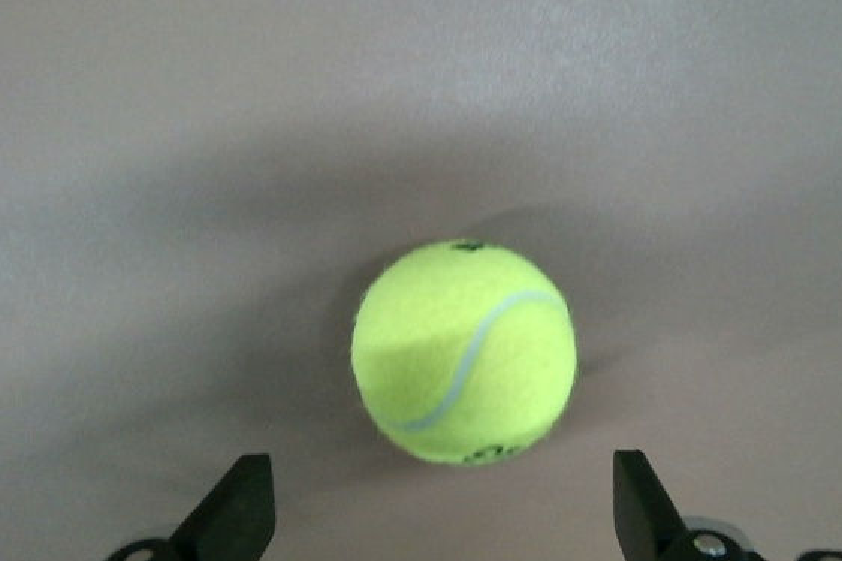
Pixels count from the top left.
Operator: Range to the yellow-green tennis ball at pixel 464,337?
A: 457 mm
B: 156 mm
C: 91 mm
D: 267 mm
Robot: B
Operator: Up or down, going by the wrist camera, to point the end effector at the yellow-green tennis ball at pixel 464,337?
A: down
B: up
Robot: B
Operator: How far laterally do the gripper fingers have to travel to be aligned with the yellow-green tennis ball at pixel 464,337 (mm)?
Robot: right by 6 mm
